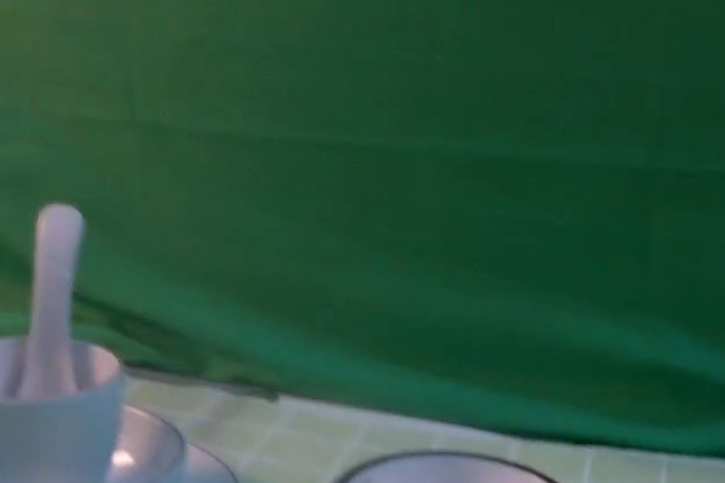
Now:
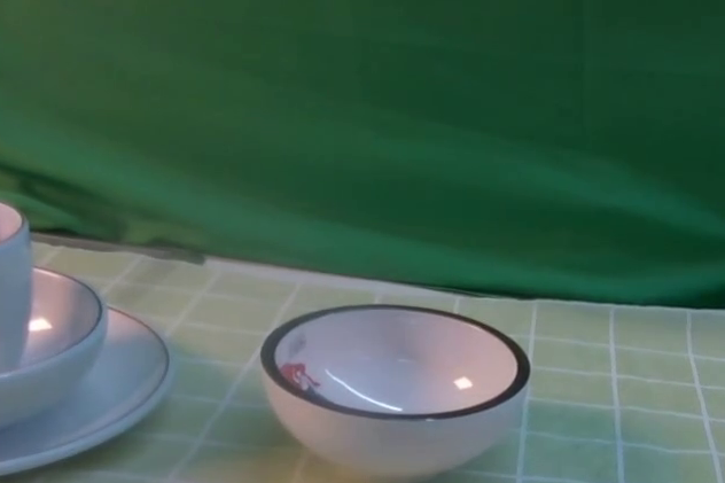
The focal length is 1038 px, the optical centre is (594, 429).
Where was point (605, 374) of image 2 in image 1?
out of view
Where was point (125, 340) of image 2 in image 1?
[202, 476]
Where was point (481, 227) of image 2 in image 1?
[540, 376]
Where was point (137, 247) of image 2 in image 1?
[215, 383]
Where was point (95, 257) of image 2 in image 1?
[176, 392]
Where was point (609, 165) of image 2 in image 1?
[665, 323]
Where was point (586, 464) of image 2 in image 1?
out of view
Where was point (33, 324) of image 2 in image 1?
[117, 457]
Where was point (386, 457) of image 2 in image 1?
out of view
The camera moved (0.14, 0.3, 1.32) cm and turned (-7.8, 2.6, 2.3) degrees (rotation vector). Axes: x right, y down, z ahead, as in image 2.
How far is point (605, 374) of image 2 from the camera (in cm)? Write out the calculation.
In image 1: out of view, so can't triangulate
Depth by eye ≈ 53.7 cm
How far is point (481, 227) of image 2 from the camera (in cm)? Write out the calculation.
In image 1: (540, 376)
Lens distortion: small
Without the rotation = (540, 376) rotated by (7.8, -2.6, -2.3) degrees = (486, 235)
Shift in y = 235 − 227 = 8 px, too small to triangulate
Depth by eye ≈ 64.1 cm
